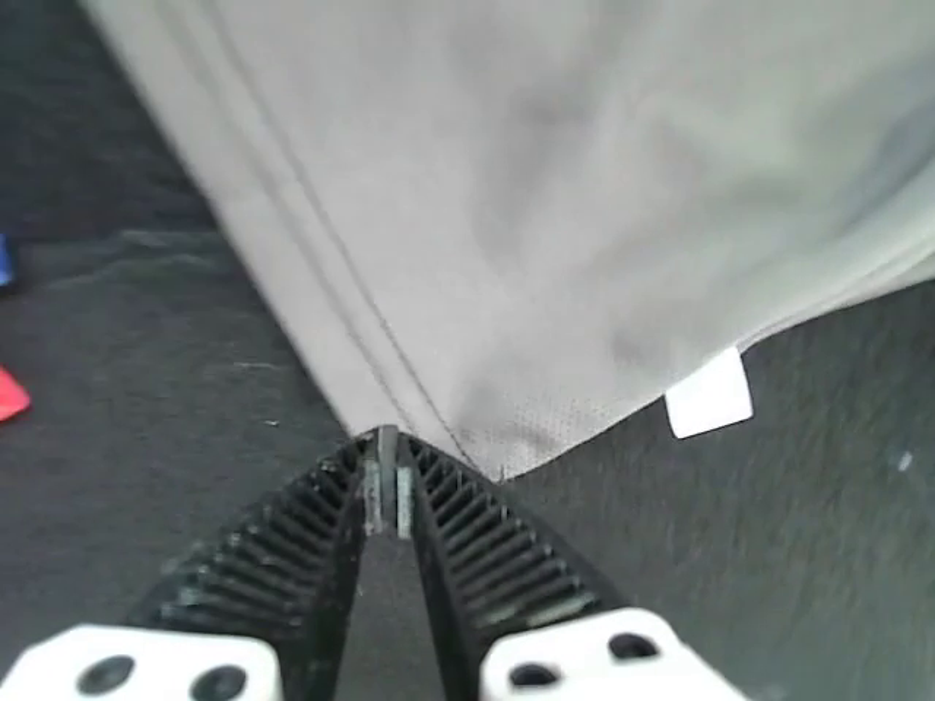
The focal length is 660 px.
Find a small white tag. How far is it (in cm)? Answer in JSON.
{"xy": [709, 400], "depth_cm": 17.0}
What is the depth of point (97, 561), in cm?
18.8
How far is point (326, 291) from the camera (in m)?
0.164
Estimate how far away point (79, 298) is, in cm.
16.2
